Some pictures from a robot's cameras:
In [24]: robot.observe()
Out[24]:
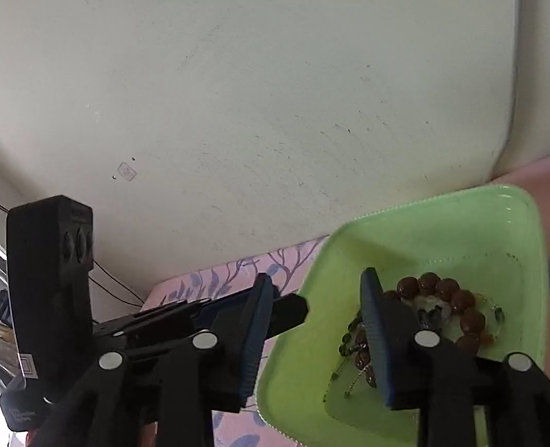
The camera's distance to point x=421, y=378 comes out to 0.07 m.
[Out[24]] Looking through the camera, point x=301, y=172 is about 0.28 m away.
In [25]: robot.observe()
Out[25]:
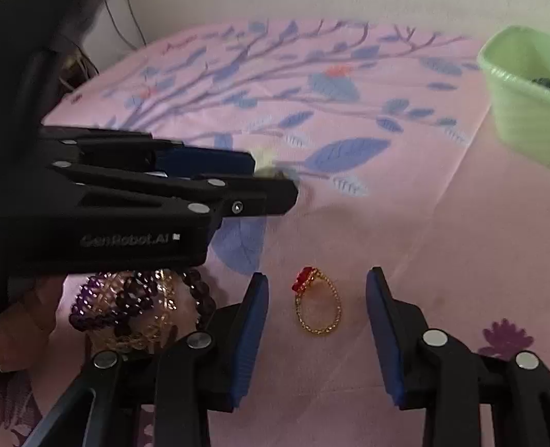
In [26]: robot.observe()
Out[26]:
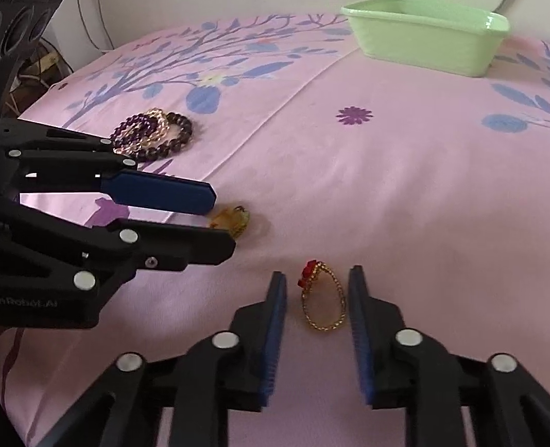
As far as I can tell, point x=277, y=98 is 0.25 m from the camera.
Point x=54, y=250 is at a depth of 0.09 m.
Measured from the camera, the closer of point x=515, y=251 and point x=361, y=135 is point x=515, y=251.
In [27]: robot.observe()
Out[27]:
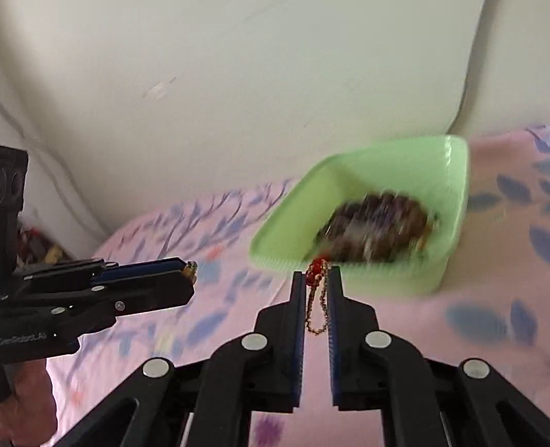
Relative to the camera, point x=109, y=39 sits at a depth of 0.39 m.
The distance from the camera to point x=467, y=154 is 0.22 m.
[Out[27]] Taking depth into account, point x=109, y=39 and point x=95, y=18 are 0.05 m apart.
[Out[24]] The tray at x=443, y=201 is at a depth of 0.19 m.
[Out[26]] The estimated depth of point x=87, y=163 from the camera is 0.13 m.
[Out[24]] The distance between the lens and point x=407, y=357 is 0.07 m.
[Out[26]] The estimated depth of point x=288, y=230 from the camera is 0.15 m.
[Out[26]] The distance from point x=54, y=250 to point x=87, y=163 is 0.06 m.
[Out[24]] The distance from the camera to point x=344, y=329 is 0.24 m.
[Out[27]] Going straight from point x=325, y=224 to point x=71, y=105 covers 0.60 m.
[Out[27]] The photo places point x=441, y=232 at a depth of 0.24 m.
